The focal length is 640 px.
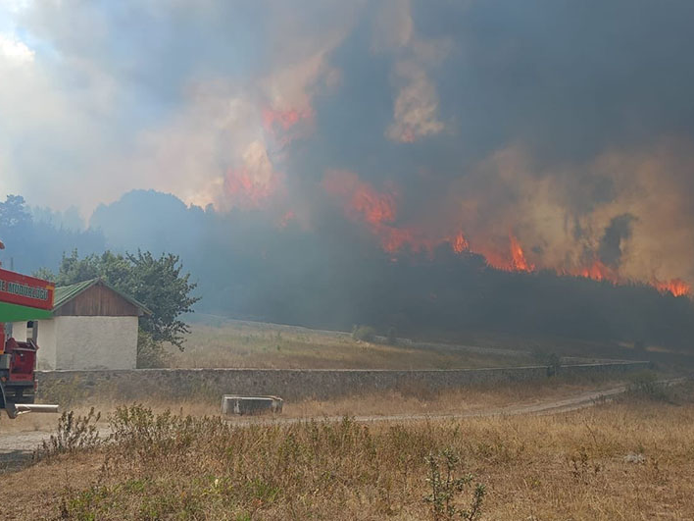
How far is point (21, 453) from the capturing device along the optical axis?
1173 centimetres

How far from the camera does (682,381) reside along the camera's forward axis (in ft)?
173

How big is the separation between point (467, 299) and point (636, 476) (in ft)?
219

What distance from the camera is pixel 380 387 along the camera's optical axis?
32110 mm

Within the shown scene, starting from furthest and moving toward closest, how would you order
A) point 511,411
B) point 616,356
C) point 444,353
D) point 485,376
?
point 616,356, point 444,353, point 485,376, point 511,411

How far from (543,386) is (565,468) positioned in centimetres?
3277

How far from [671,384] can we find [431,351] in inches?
760

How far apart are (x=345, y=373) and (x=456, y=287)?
4950 centimetres

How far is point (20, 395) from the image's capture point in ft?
39.6

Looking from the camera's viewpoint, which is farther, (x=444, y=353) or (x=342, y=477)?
(x=444, y=353)

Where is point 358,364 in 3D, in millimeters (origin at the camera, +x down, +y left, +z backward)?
(6773, -702, -41848)

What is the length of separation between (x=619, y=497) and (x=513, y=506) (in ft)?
5.47

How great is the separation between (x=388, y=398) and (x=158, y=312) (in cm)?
1520

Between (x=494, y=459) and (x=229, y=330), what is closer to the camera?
(x=494, y=459)

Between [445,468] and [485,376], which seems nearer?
[445,468]

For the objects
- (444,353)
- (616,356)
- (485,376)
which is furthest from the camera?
(616,356)

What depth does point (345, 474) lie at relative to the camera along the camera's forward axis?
9.31 meters

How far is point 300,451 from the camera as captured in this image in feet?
32.9

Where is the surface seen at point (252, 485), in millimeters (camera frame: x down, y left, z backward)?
(2828, 1194, -7997)

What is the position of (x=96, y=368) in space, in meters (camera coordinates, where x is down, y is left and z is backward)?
(4.87, 11.30, -28.16)

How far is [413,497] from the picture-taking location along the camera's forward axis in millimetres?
8459

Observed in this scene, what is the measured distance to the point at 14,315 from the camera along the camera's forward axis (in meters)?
11.6

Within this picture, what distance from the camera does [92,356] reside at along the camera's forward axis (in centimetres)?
2815
